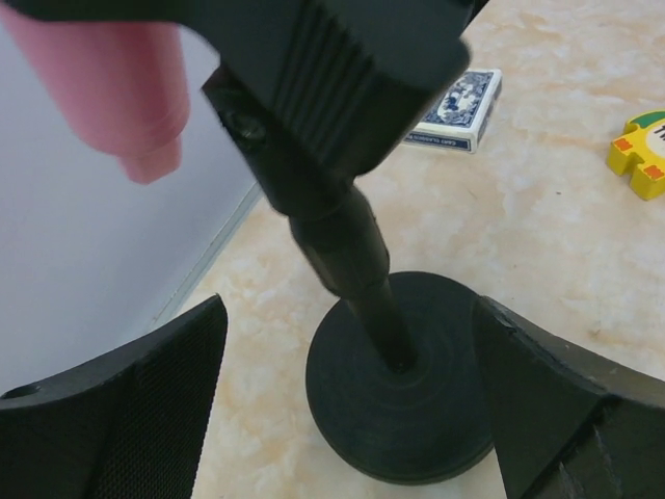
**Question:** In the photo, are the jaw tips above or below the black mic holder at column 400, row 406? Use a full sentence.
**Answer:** The jaw tips appear above the black mic holder at column 400, row 406 in the photo.

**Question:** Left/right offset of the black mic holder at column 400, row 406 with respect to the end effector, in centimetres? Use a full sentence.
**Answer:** Taken left-right from the claw, the black mic holder at column 400, row 406 is located 2.5 cm right.

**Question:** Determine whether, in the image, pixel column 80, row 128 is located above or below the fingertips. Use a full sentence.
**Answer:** Pixel column 80, row 128 appears above the fingertips in the image.

